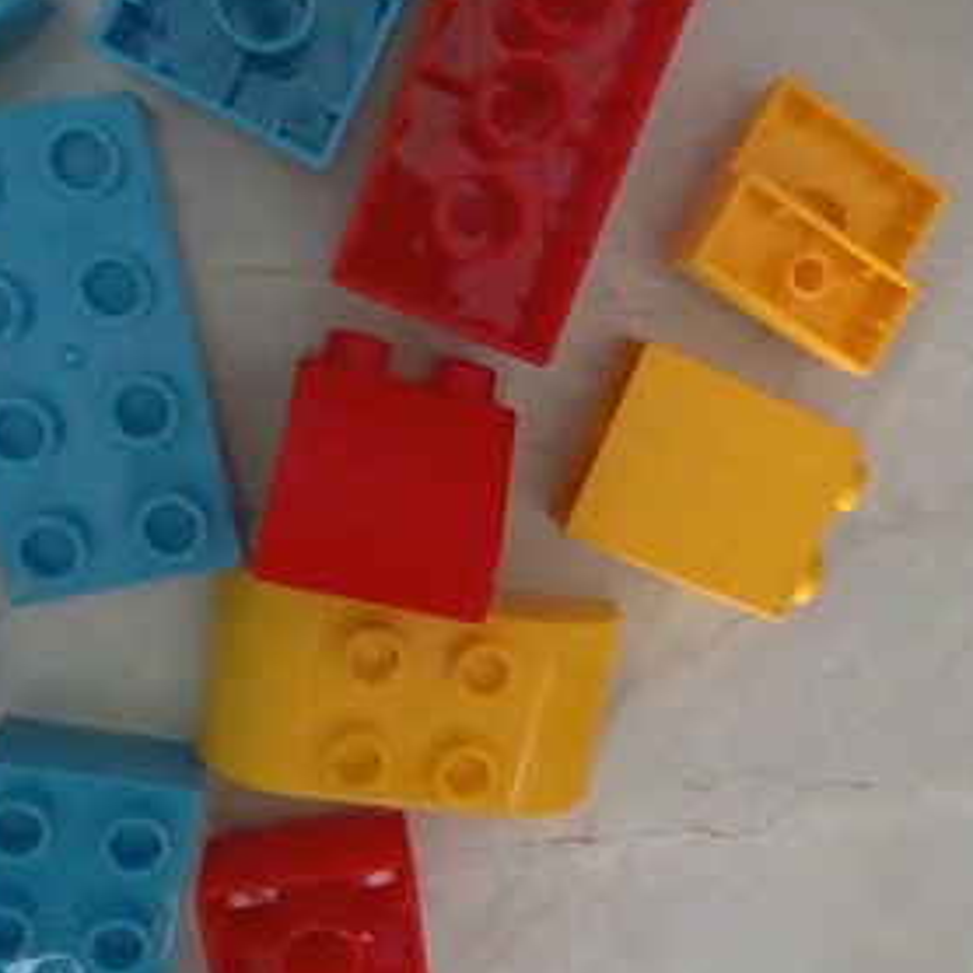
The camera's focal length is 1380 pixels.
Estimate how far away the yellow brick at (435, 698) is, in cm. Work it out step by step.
Real size: about 5.9 cm
Edges: (208, 680), (599, 711)
Apparent size = sqrt((599 - 208)^2 + (711 - 680)^2) = 392 px
Depth = focal length * real size / apparent size = 1380 * 5.9 / 392 = 20.8 cm
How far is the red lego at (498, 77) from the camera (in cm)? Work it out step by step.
Real size: about 3.1 cm
Edges: (418, 45), (639, 133)
Apparent size = sqrt((639 - 418)^2 + (133 - 45)^2) = 238 px
Depth = focal length * real size / apparent size = 1380 * 3.1 / 238 = 18.0 cm
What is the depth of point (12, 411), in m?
0.178
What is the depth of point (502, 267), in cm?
19.0
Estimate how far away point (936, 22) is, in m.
0.215
